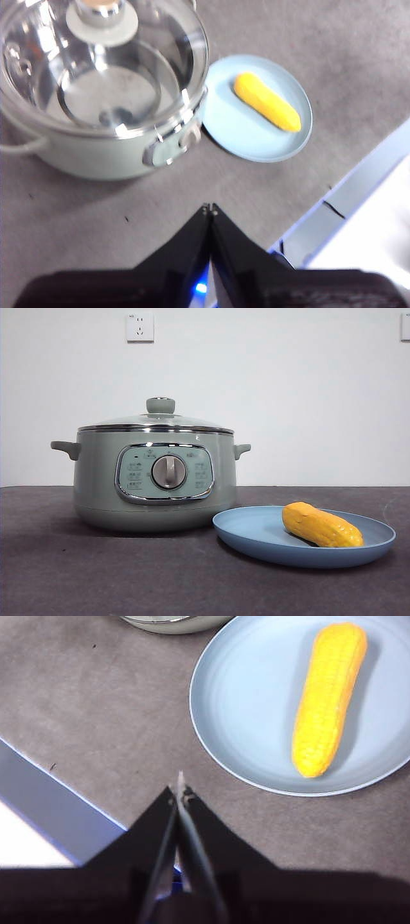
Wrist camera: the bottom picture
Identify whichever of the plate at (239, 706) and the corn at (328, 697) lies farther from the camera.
the plate
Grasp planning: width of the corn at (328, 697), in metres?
0.035 metres
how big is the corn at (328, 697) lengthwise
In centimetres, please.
13.0 centimetres
